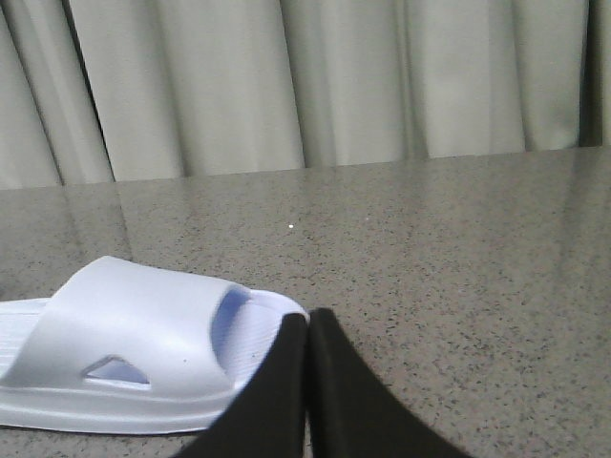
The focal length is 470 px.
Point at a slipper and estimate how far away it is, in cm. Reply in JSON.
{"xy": [136, 348], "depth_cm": 21.7}
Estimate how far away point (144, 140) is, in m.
0.63
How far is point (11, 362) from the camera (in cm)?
21.6
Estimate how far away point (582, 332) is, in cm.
26.5
